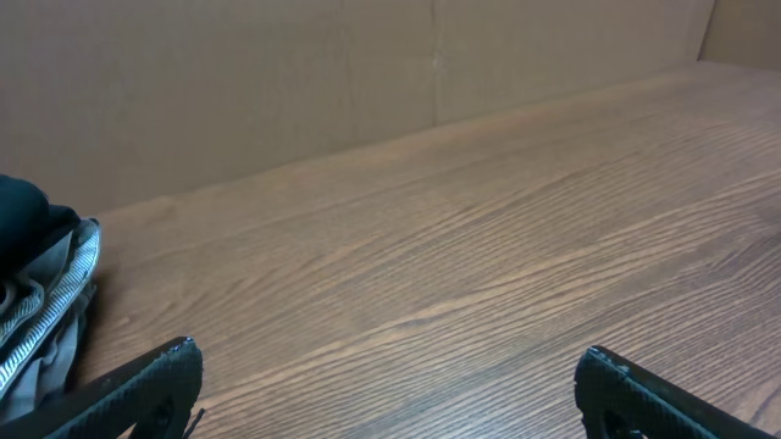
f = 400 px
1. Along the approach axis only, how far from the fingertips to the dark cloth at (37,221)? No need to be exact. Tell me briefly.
About 6 inches, forward only.
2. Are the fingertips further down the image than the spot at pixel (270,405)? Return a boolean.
False.
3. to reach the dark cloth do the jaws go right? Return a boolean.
False
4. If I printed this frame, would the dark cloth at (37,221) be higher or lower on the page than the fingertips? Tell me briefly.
In the frame, the dark cloth at (37,221) appears higher than the fingertips.
